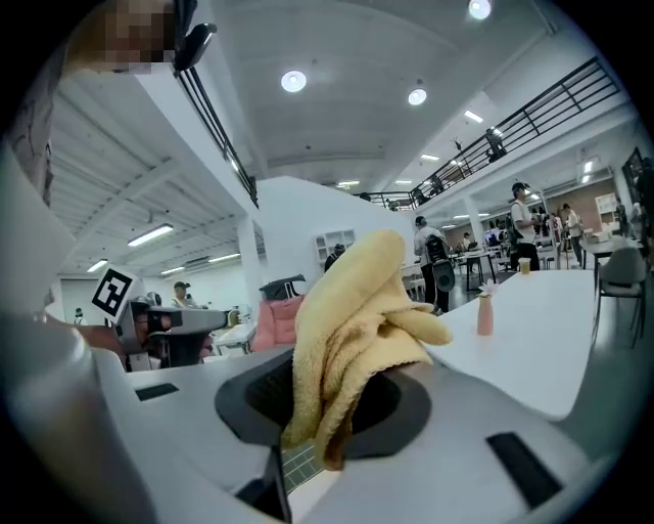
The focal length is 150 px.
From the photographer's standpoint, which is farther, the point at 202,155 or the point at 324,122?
the point at 324,122

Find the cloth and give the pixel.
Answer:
(358,326)

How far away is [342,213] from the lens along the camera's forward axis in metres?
3.69

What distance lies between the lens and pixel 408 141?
4.49 meters

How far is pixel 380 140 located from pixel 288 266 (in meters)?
6.00

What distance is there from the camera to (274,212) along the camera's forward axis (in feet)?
11.14

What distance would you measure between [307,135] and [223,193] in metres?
4.33

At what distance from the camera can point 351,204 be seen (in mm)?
3786

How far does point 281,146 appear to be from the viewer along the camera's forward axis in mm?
4510

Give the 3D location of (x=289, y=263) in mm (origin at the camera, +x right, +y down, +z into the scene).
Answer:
(-835, 37, 3329)

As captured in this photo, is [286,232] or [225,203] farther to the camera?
[286,232]

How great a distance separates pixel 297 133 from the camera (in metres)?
4.14

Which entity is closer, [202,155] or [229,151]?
[202,155]

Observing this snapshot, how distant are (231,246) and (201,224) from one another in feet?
5.32

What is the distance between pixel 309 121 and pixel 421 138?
3888 millimetres

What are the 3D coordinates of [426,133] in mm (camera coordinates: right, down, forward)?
(3376, -4374, 3781)

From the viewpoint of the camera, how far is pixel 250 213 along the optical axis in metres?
2.67

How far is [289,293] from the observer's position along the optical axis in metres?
2.09
